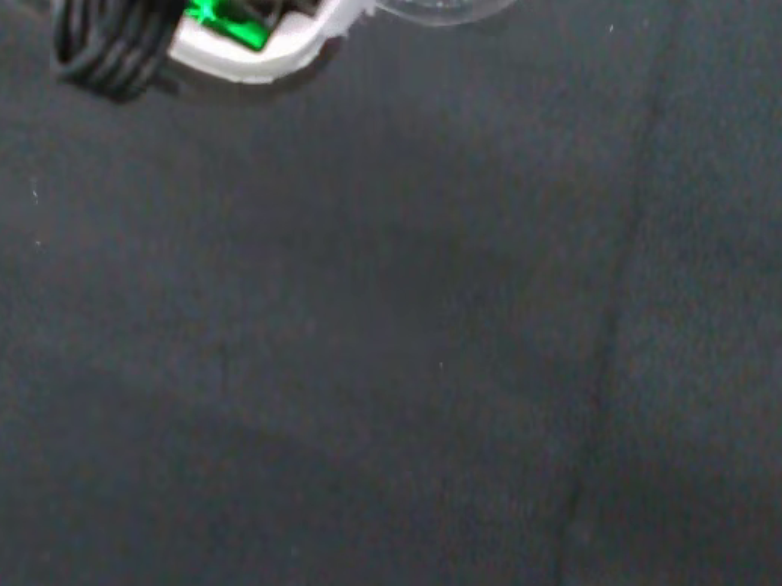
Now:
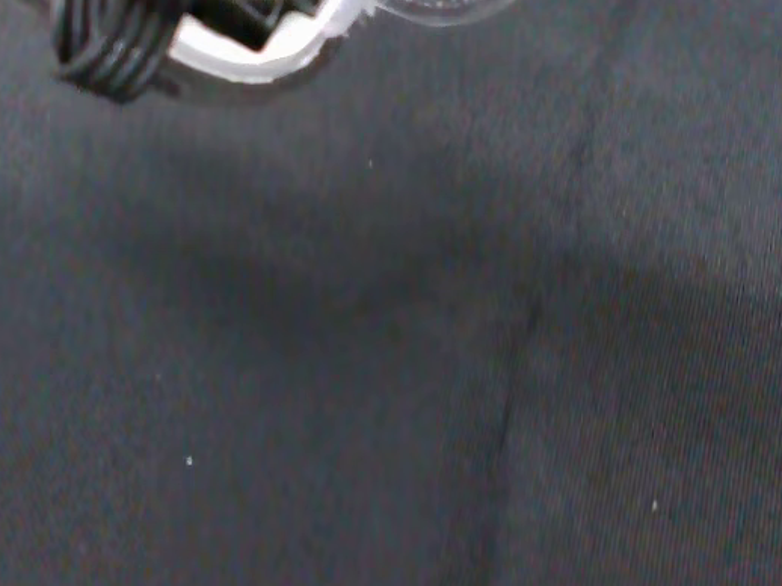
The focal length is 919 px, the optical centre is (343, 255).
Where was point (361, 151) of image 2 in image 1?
[436, 353]
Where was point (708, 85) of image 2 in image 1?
[708, 287]
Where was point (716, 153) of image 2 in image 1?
[715, 349]
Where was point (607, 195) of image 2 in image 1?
[631, 389]
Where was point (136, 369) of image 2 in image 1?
[279, 547]
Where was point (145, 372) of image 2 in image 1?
[286, 549]
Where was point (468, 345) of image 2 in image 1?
[529, 521]
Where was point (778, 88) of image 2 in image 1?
[763, 289]
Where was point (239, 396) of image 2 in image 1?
[358, 568]
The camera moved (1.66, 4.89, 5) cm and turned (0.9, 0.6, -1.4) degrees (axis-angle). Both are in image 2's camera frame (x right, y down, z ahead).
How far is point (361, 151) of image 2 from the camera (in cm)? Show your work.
Same point in image 1: (436, 353)
Lens distortion: small
Without the rotation = (436, 353) rotated by (-0.9, -0.6, 1.4) degrees = (424, 370)
Disparity in y = 370 - 151 = 219 px
Pixels from centre = 370 - 255 = 115 px
Depth = (focal length * move down - pixels from centre * move ahead) / disparity = (919 * 4.89 - 115 * 5) / 219 = (4493.91 - 575) / 219 = 3918.91 / 219 = 17.9 cm
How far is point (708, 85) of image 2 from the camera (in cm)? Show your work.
Same point in image 1: (708, 287)
Lens distortion: small
Without the rotation = (708, 287) rotated by (-0.9, -0.6, 1.4) degrees = (696, 310)
Disparity in y = 310 - 85 = 225 px
Pixels from centre = 310 - 255 = 55 px
Depth = (focal length * move down - pixels from centre * move ahead) / disparity = (919 * 4.89 - 55 * 5) / 225 = (4493.91 - 275) / 225 = 4218.91 / 225 = 18.8 cm
